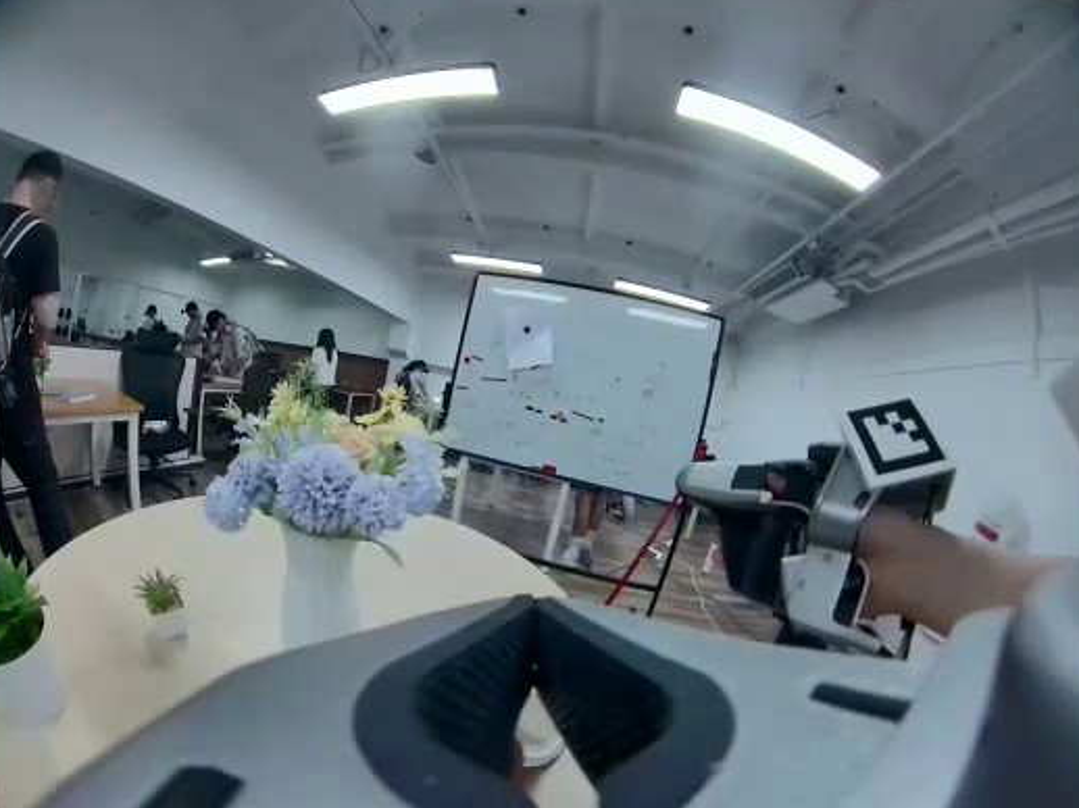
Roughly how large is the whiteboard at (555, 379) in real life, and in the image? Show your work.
Physical span ~ 115.9 cm
Edge pixels: (458, 358), (706, 412)
Apparent span = sqrt((706 - 458)**2 + (412 - 358)**2) = 254 px
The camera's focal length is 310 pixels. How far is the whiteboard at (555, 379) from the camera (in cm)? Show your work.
Depth = focal length * physical span / apparent span = 310 * 115.9 / 254 = 141.5 cm
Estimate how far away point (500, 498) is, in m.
3.540
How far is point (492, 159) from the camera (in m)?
2.412
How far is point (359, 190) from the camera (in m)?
2.780
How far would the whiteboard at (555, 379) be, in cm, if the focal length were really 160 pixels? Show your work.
Depth = focal length * physical span / apparent span = 160 * 115.9 / 254 = 73.0 cm
